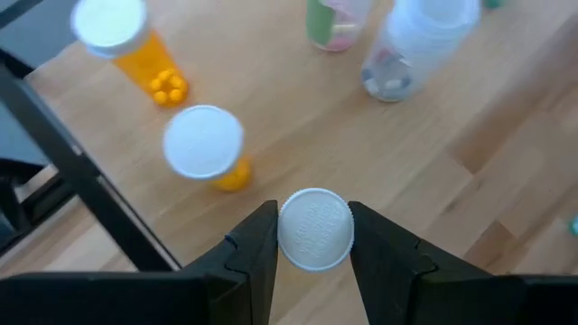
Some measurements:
Relative to the camera, the spot at pixel [289, 248] sits at a depth of 0.092 m.
Relative to the camera, the spot at pixel [431, 121] sits at a depth of 0.167 m.
From the lens, the spot at pixel [281, 36] is about 0.175 m away.
